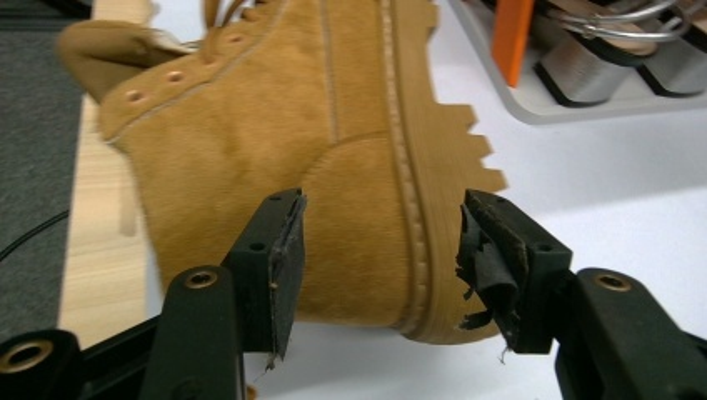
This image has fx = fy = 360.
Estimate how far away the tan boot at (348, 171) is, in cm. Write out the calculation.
Actual size: about 12.8 cm
Edge pixels: (134, 171), (494, 171)
Size in the image = 494 - 134 = 360 px
Distance = focal length * actual size / size in the image = 360 * 12.8 / 360 = 12.8 cm
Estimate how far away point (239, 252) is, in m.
0.071
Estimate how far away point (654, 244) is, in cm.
25.8
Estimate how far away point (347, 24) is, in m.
0.162
